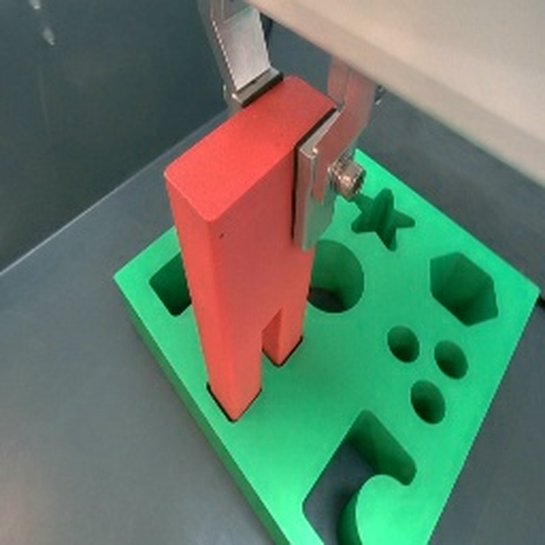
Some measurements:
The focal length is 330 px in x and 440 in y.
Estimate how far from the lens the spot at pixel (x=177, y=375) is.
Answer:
20.9 centimetres, roughly.
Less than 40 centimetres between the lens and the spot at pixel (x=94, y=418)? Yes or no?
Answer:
Yes
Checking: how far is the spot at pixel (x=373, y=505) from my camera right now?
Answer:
Looks like 17.9 centimetres.
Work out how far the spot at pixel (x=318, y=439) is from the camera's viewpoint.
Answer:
Roughly 19.4 centimetres from the viewpoint.
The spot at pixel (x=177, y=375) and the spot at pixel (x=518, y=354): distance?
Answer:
I'd say 27.8 centimetres.
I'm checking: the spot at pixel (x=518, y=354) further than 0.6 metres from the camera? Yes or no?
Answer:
No
